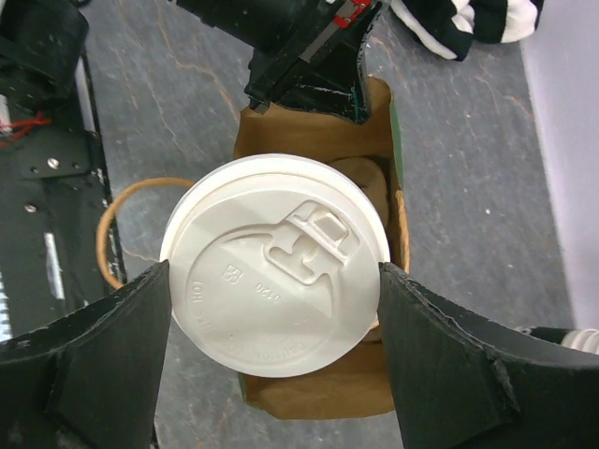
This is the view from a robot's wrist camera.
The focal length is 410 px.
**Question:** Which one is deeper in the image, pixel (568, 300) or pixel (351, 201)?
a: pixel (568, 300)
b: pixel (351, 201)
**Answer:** a

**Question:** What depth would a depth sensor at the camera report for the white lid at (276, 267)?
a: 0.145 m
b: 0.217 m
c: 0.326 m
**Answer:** a

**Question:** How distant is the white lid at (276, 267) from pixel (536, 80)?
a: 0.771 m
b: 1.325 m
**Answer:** a

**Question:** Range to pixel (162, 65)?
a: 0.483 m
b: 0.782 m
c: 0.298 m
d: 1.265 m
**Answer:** a

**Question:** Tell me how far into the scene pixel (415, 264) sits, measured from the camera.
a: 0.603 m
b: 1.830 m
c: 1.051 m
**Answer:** a

